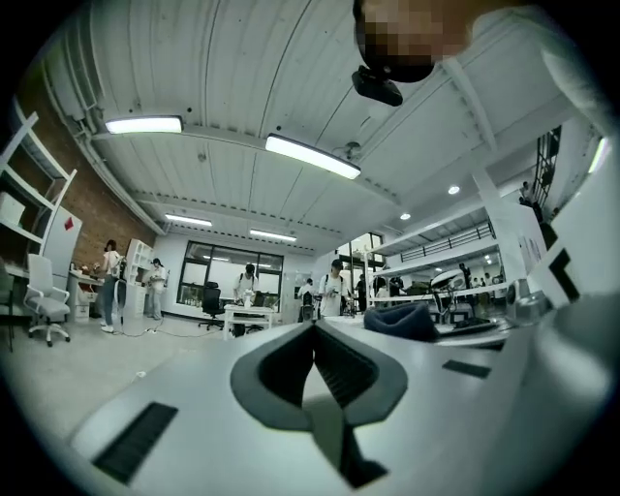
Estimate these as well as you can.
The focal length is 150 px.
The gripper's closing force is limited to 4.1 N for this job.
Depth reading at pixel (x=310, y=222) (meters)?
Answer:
3.73
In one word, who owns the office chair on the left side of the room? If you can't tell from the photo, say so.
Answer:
Unknown
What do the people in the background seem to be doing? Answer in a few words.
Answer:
Standing and working around the room
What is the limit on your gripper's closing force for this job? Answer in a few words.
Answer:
4.1 N
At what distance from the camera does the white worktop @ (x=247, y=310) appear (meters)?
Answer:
2.12
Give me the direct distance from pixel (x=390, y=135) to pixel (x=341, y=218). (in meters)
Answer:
2.16
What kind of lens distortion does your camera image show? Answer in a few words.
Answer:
Strong fisheye distortion with dark corners
